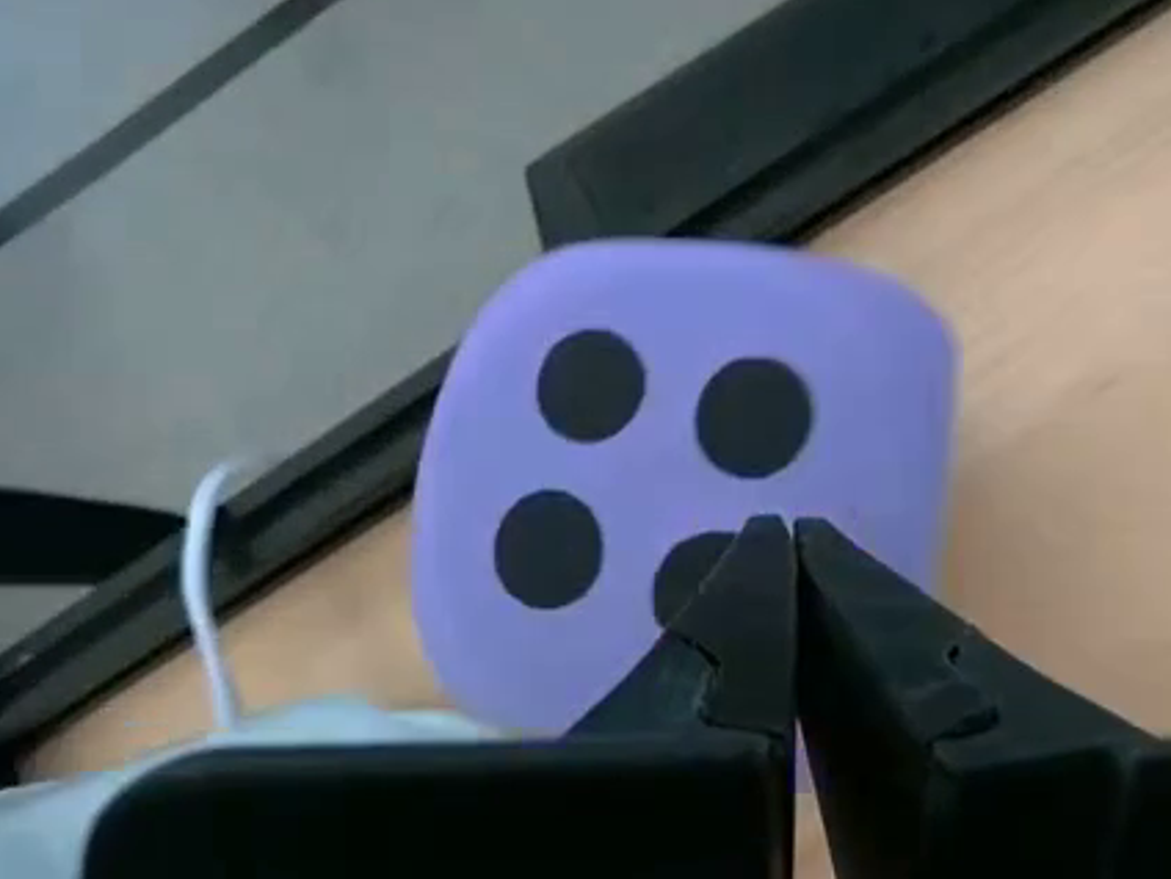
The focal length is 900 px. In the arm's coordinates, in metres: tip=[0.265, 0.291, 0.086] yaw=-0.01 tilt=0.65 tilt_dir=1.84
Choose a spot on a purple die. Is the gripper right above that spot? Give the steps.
Purple die: at (647, 443)
Spot straight below the gripper: (842, 592)
Gap right in the image ≈ -0.023 m
Gap up in the image ≈ 0.018 m
Image right, in the arm's axes = (cos(yaw), sin(yaw)) = (cos(-0.01), sin(-0.01)) = (1.000, -0.010)
Image up, in the arm's axes = (-sin(yaw), cos(yaw)) = (0.010, 1.000)
Move = gap right * image right + gap up * image up = -0.023 * (1.000, -0.010) + 0.018 * (0.010, 1.000) = (-0.023, 0.018) m
Target = tip + move = (0.265, 0.291) + (-0.023, 0.018) = (0.242, 0.309) m
Distance to move = sqrt((-0.023)^2 + 0.018^2) = 0.029 m
Lined up (within 0.02 m)? 0.029 >= 0.02, so no
